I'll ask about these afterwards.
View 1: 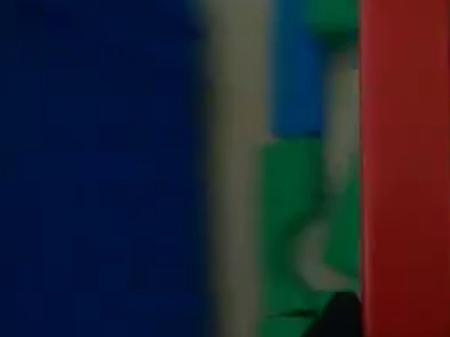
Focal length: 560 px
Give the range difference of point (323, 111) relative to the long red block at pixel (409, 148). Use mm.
231 millimeters
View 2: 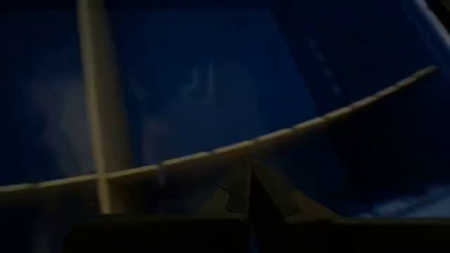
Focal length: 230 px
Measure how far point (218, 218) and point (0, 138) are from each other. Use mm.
360 millimeters
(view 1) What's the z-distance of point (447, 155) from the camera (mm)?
79 millimeters
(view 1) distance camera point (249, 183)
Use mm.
343 millimeters
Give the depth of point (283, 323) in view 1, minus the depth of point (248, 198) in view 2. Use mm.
210 millimeters
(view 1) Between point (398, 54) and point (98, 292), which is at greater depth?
Point (98, 292)
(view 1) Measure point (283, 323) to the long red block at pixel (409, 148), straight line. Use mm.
213 millimeters
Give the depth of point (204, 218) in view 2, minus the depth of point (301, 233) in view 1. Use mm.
-272 millimeters
